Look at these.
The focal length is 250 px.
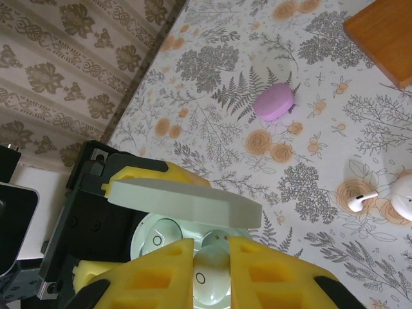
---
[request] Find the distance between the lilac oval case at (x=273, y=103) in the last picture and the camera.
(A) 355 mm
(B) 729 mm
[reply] (A) 355 mm
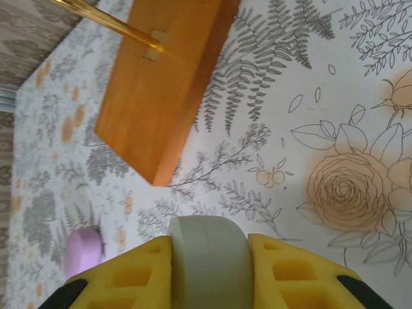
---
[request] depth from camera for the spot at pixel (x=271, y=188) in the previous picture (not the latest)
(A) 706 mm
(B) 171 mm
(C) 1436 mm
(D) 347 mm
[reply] (D) 347 mm
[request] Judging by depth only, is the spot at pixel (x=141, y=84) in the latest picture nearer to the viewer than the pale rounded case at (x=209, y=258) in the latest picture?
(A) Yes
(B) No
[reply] (B) No
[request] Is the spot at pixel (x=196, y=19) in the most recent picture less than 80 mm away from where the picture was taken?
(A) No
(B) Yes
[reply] (A) No
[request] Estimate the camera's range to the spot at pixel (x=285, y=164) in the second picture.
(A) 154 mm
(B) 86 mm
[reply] (A) 154 mm
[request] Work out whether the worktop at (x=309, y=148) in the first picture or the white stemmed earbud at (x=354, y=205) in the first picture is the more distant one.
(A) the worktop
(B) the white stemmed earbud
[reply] (A) the worktop
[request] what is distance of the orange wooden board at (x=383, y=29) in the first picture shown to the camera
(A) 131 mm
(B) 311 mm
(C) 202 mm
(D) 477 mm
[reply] (B) 311 mm
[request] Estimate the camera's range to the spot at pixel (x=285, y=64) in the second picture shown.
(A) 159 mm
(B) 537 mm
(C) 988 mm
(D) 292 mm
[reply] (A) 159 mm
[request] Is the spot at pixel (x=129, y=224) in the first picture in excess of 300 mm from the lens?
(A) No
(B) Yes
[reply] (A) No
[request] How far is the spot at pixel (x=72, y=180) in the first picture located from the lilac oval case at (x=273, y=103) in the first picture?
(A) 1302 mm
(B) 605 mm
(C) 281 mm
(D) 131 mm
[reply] (C) 281 mm
